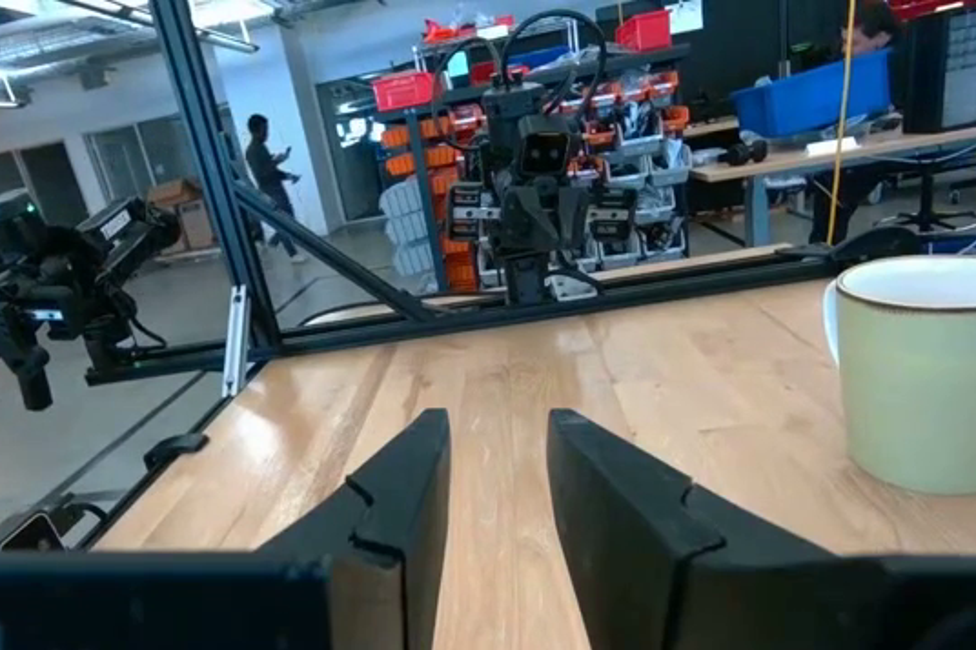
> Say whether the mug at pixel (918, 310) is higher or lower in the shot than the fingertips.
Higher
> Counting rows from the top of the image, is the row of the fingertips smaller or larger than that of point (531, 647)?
Smaller
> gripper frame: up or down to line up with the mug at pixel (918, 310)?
Down
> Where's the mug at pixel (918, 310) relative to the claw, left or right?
Right
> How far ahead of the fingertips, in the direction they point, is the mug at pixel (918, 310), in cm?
Roughly 18.8 centimetres
